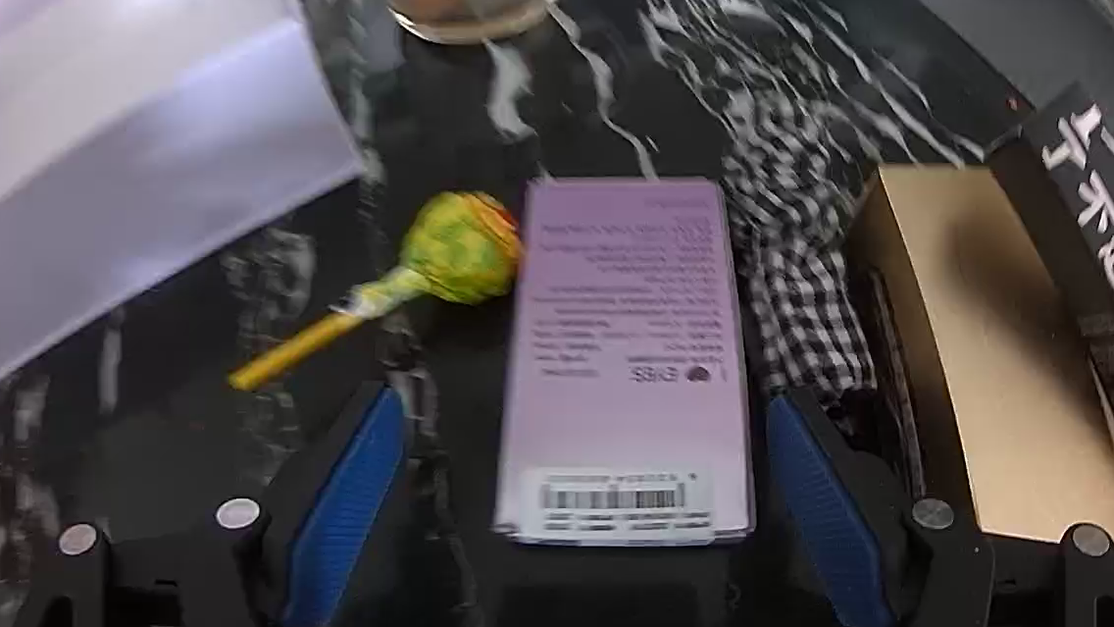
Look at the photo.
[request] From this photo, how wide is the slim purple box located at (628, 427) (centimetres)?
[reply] 4.8 centimetres
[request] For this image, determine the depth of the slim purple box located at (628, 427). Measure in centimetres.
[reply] 11.2 centimetres
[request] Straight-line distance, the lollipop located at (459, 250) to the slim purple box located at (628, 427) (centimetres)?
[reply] 5.6 centimetres
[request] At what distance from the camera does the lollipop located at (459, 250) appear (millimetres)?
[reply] 137 millimetres
